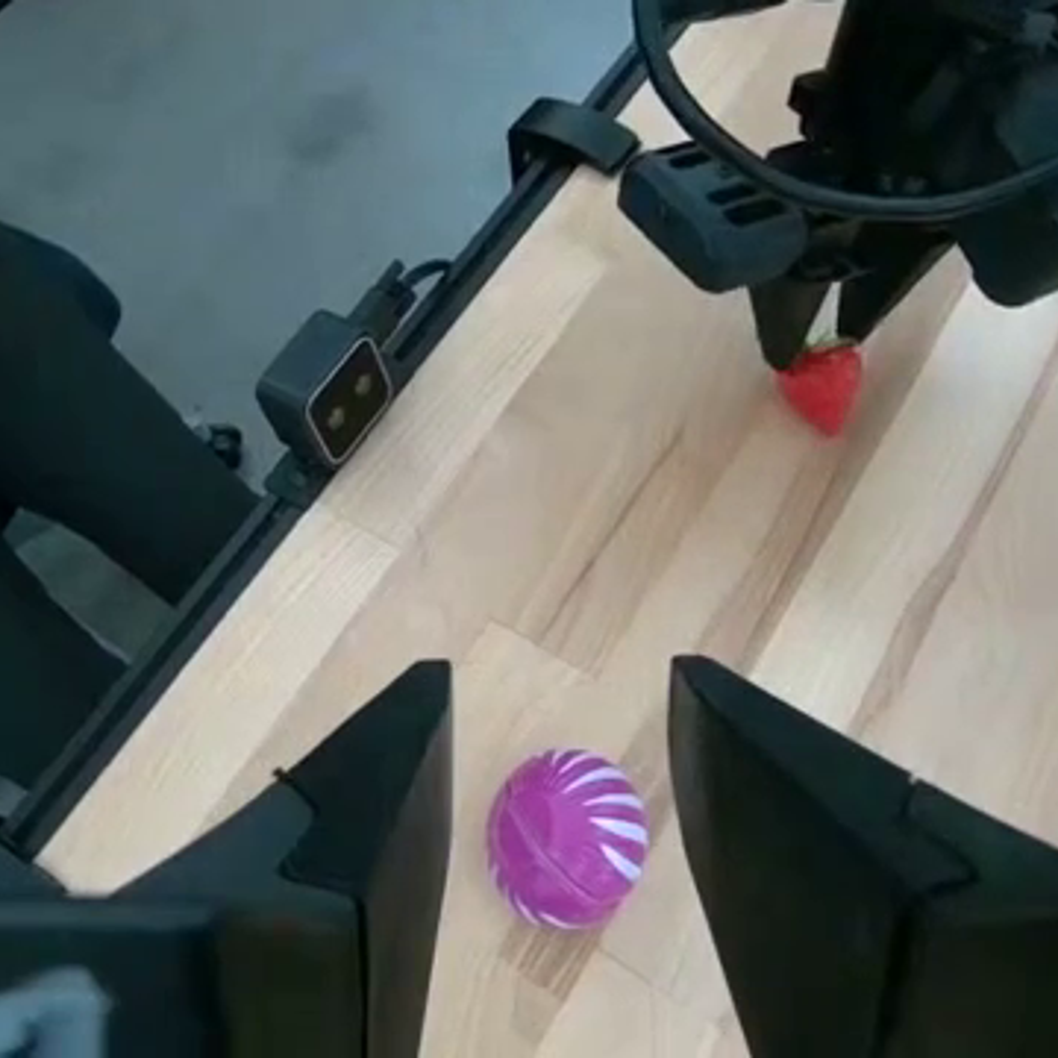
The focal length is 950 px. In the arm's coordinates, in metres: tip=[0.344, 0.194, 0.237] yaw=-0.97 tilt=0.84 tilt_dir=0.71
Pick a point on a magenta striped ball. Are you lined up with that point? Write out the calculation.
Magenta striped ball: at (565, 839)
Where the gripper would land, going straight down: (575, 896)
Error right in the image: about -0.002 m
Error up in the image: about 0.016 m
Image right, in the arm's axes = (cos(yaw), sin(yaw)) = (cos(-0.97), sin(-0.97)) = (0.565, -0.825)
Image up, in the arm's axes = (-sin(yaw), cos(yaw)) = (0.825, 0.565)
Move = error right * image right + error up * image up = -0.002 * (0.565, -0.825) + 0.016 * (0.825, 0.565) = (0.012, 0.011) m
Goal = tip + move = (0.344, 0.194) + (0.012, 0.011) = (0.356, 0.205) m
Distance to move = sqrt(0.012^2 + 0.011^2) = 0.016 m
Lined up (within 0.02 m)? 0.016 < 0.02, so yes
